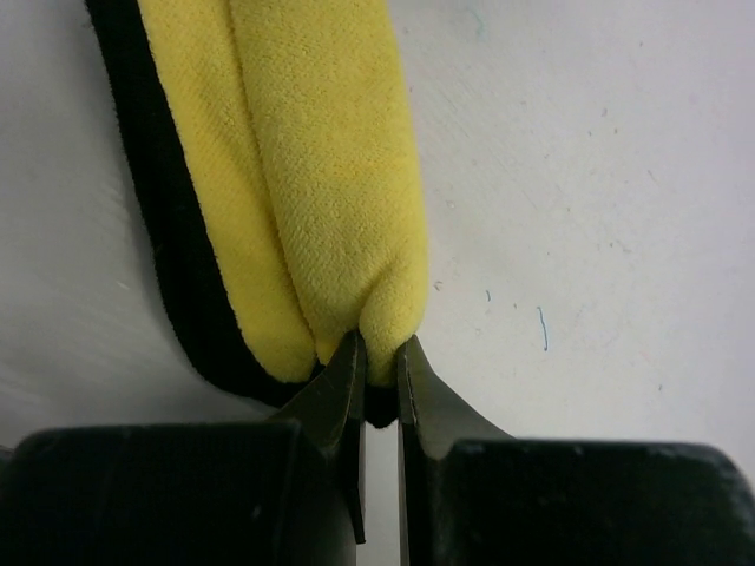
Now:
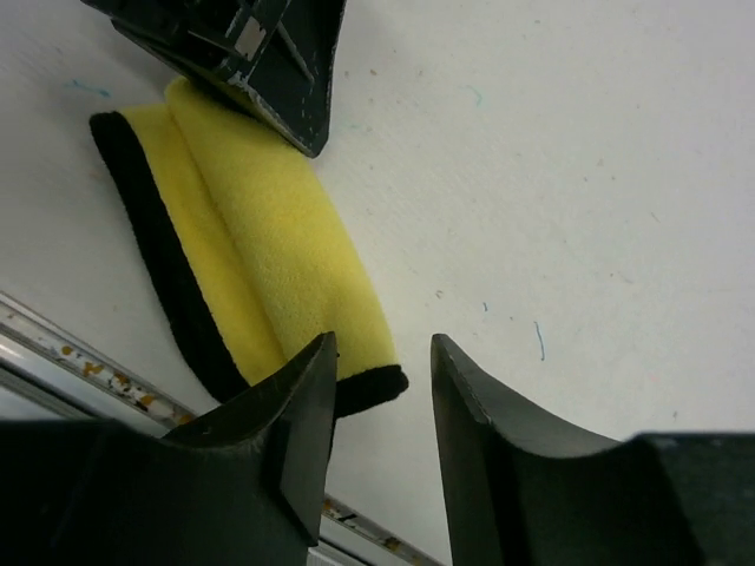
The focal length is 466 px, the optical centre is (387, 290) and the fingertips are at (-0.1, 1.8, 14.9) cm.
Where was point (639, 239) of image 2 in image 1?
[638, 203]
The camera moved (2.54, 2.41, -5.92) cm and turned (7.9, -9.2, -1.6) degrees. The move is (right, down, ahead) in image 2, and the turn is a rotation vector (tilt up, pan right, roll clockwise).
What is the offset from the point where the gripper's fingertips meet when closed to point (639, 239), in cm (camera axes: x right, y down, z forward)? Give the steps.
Match in image 1: (638, 203)
Lens distortion: small
Corrected for the turn = (638, 203) rotated by (-7.9, 9.2, 1.6) degrees = (741, 271)
Disparity in x = 741 - 639 = 102 px
Pixels from centre = 741 - 387 = 354 px
Depth = (focal length * move right - pixels from centre * move ahead) / disparity = (466 * 2.54 - 354 * (-5.92)) / 102 = (1183.64 - (-2095.68)) / 102 = 3279.32 / 102 = 32.2 cm
Right of the camera: about 17.7 cm
Down from the camera: about -3.5 cm
From the fingertips = (right, down, depth) - fingertips = (17.7, -3.5, 32.2) - (-0.1, 1.8, 14.9) = (17.8, -5.3, 17.3) cm
Between the fingers? no
